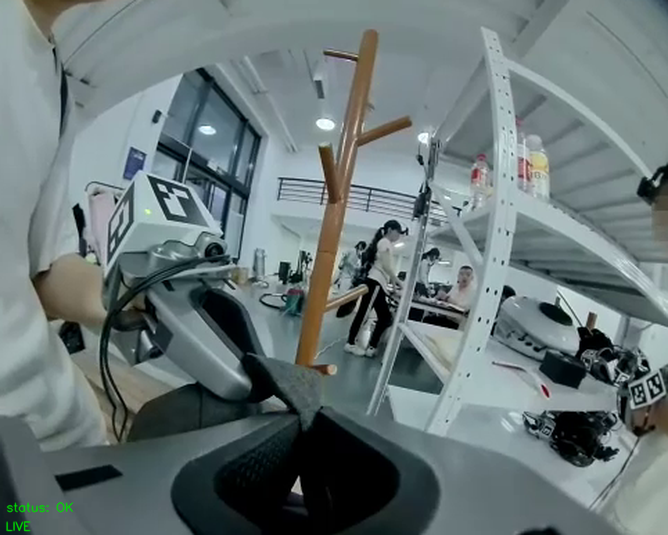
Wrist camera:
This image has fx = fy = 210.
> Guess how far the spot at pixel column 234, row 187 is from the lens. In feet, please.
Depth: 14.6 ft.
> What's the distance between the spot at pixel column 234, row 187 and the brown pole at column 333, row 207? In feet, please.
Roughly 16.5 ft.
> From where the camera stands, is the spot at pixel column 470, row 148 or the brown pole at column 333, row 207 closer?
That's the brown pole at column 333, row 207.
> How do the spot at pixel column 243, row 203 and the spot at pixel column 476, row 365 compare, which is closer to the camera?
The spot at pixel column 476, row 365, I think.
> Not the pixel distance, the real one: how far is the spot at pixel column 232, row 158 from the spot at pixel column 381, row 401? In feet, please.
It comes to 17.0 ft.
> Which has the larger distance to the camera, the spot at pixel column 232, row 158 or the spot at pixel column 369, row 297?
The spot at pixel column 232, row 158 sits farther back.
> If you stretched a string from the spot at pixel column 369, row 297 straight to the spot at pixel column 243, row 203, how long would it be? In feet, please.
It comes to 13.5 ft.
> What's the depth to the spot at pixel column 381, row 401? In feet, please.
I'd say 3.2 ft.
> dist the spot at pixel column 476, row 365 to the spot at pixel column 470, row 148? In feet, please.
About 3.0 ft apart.
